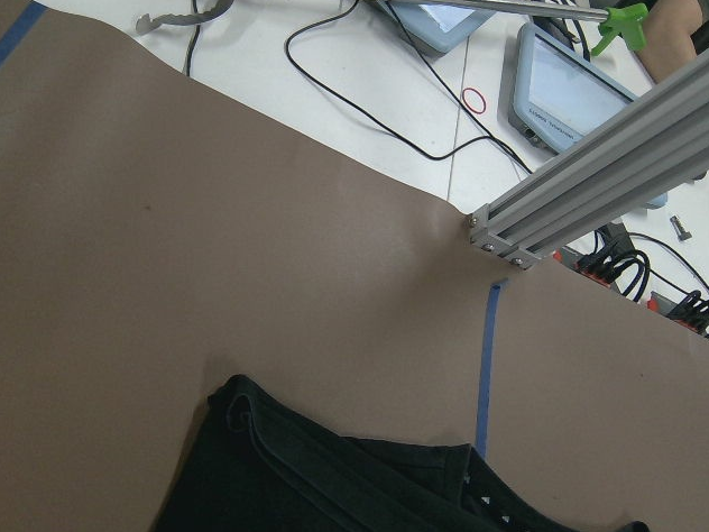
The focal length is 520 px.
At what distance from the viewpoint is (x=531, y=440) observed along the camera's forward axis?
1.337ft

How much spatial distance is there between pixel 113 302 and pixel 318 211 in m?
0.158

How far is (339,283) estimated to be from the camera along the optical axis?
381mm

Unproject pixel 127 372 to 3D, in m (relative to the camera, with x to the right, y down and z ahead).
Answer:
(-0.128, 0.060, 0.295)

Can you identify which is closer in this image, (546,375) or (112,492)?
(112,492)

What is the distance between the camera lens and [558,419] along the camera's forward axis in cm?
42.9

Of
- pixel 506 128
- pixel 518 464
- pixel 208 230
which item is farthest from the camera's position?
pixel 506 128

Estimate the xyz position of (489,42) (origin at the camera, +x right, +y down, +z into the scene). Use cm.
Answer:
(20.6, -34.1, 79.6)

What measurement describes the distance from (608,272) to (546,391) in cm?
26.8

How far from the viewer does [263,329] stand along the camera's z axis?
342 mm

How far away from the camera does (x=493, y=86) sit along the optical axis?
2.478ft

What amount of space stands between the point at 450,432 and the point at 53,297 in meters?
0.273

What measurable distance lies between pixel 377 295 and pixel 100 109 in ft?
0.754

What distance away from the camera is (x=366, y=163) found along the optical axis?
0.588 metres

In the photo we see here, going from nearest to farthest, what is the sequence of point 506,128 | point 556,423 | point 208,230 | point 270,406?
point 270,406
point 208,230
point 556,423
point 506,128

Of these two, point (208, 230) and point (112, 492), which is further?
point (208, 230)

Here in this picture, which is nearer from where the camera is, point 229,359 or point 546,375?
point 229,359

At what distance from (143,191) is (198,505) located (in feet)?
0.640

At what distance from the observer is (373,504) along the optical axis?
1.076 feet

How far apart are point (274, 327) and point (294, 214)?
0.089m

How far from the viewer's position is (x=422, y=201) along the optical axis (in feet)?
1.462

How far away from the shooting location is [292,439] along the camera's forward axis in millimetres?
320

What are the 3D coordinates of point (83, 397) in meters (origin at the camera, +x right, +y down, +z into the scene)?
(-0.145, 0.071, 0.280)
